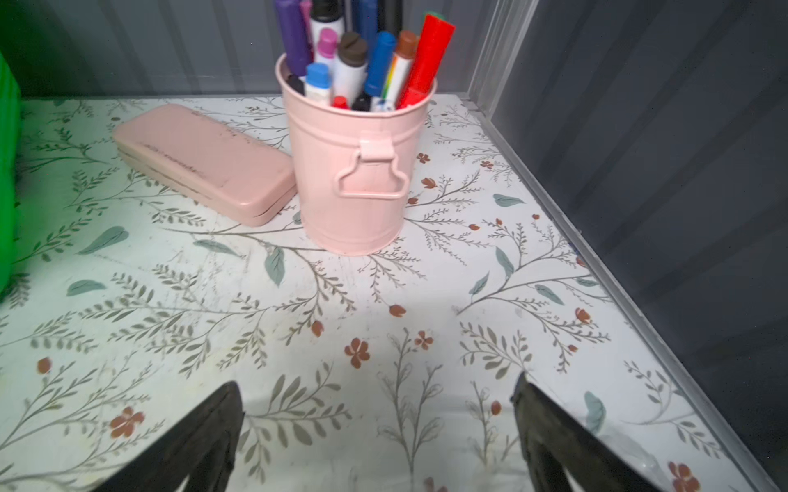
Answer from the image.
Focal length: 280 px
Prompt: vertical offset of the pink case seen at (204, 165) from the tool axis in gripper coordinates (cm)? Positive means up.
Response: 3.8

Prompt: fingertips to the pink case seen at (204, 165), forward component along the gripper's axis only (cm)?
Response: 16.6

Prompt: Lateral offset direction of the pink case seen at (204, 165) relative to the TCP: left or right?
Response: left

